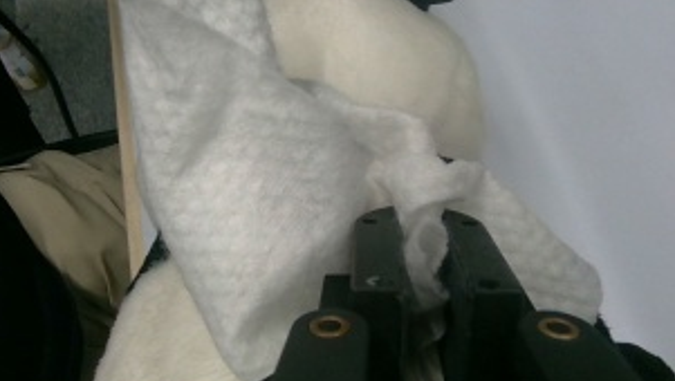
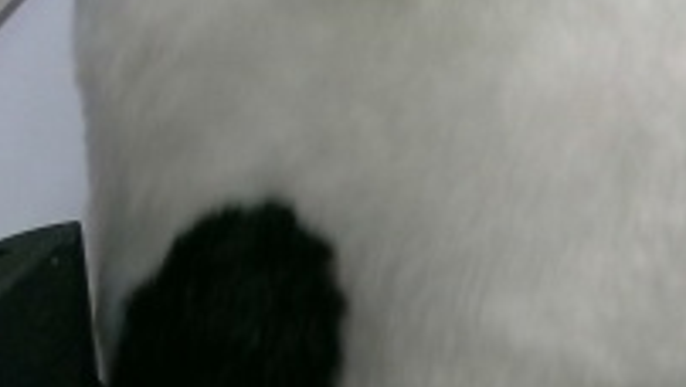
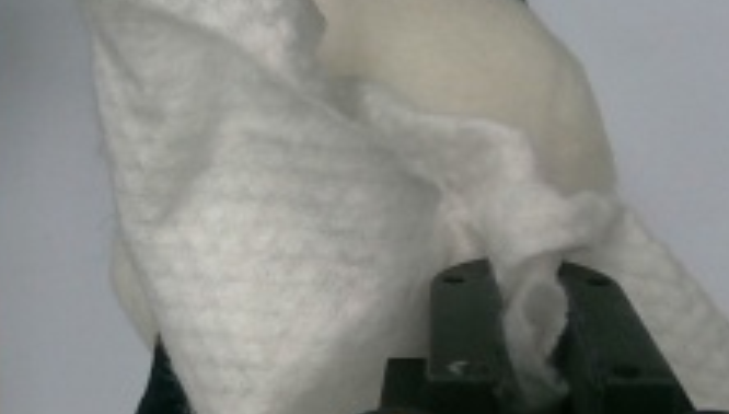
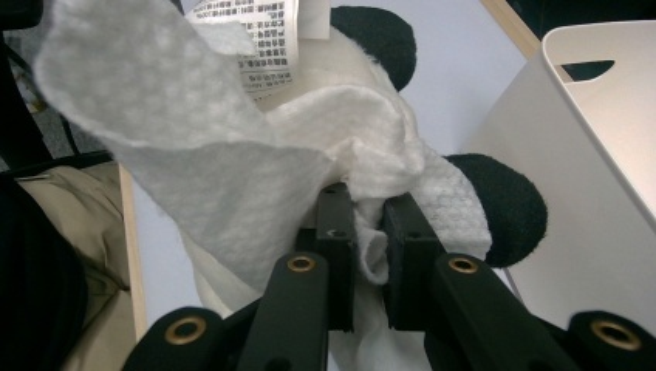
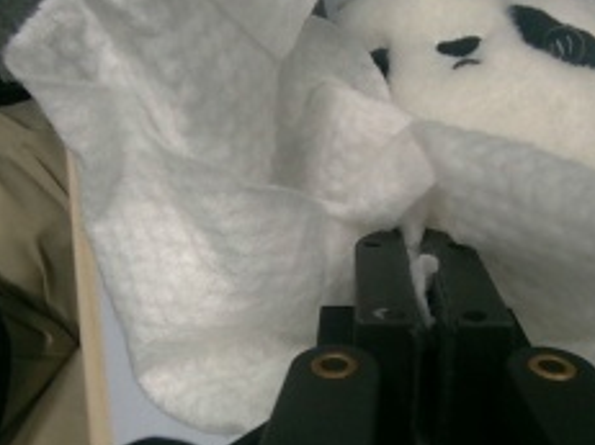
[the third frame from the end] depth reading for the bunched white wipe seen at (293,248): 105 mm.
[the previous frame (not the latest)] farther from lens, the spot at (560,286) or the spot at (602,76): The spot at (602,76).
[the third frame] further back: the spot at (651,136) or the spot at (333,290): The spot at (651,136).
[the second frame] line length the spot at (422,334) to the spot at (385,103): 27 mm.
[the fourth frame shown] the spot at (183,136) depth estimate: 69 mm.
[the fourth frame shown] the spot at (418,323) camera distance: 76 mm.
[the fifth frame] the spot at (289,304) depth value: 107 mm.
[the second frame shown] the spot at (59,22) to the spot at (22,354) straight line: 288 mm.
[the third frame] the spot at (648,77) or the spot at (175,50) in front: The spot at (175,50).
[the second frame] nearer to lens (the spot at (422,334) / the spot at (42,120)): The spot at (422,334).
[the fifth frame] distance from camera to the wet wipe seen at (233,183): 104 mm.
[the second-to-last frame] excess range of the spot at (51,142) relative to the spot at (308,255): 974 mm.
